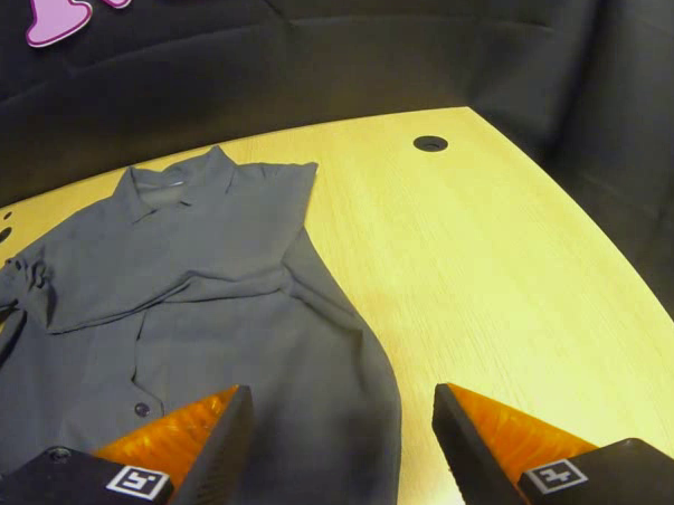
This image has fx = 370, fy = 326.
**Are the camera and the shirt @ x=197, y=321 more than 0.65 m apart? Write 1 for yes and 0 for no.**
0

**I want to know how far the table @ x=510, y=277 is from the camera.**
Approximately 0.348 m.

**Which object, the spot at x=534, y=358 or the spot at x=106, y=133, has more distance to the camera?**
It would be the spot at x=106, y=133.

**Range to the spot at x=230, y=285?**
Maybe 0.357 m.

